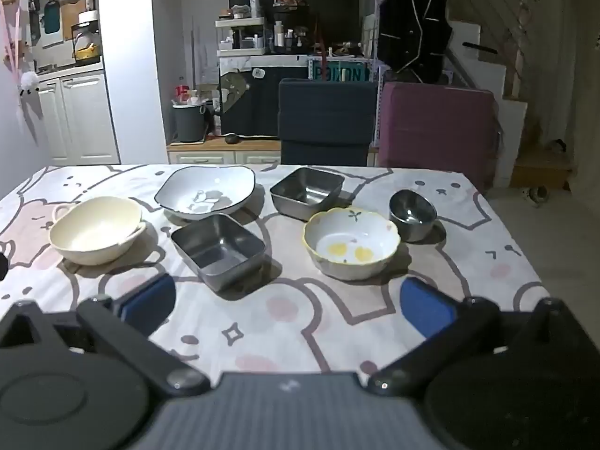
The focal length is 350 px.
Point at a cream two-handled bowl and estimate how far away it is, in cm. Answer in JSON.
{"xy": [96, 229], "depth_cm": 51.8}
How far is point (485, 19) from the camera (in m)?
1.750
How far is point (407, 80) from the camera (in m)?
1.978
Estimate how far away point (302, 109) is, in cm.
132.5
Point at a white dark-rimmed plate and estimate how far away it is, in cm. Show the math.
Position in the image: (205, 191)
Endpoints: (155, 194), (252, 194)
Apparent span = 252 - 155 = 97 px
Physical span: about 18.2 cm
Distance = focal length * physical span / apparent span = 350 * 18.2 / 97 = 65.7 cm
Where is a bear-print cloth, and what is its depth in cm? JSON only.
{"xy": [288, 330], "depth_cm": 34.6}
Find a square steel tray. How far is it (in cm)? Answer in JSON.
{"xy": [219, 248], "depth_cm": 48.7}
